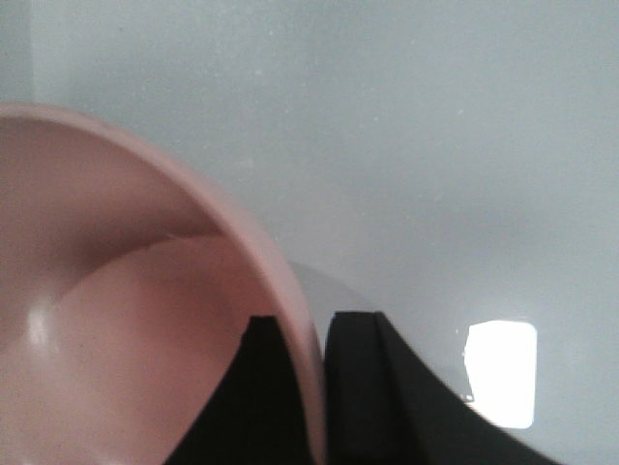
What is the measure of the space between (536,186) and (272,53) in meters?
0.108

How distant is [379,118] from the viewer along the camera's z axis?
0.579ft

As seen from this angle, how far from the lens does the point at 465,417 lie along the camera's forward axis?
0.071 meters

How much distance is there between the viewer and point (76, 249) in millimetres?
151

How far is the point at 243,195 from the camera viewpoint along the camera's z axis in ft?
0.609

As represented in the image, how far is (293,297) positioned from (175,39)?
11.3 centimetres

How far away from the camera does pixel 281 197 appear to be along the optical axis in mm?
183

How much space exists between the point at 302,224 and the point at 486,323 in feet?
0.248

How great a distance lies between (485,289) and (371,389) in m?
0.102

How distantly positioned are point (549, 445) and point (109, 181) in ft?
0.563

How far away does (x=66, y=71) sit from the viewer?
0.199m

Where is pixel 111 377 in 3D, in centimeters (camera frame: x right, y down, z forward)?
(-6.3, 5.0, 15.5)

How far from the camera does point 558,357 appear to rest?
16.8cm

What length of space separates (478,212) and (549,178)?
0.086ft

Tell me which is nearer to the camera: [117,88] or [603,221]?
[603,221]

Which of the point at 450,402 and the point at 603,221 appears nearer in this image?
the point at 450,402

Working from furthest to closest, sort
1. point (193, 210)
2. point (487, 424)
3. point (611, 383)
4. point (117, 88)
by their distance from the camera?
1. point (117, 88)
2. point (611, 383)
3. point (193, 210)
4. point (487, 424)

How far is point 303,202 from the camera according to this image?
0.181m

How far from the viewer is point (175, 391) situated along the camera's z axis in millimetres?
155

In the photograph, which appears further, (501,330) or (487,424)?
(501,330)

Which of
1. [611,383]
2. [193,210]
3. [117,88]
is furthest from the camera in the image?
[117,88]

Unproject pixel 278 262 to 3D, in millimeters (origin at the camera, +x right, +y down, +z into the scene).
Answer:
(-10, 14, 167)

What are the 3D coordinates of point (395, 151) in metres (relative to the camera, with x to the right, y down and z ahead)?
(0.032, -0.026, 0.176)
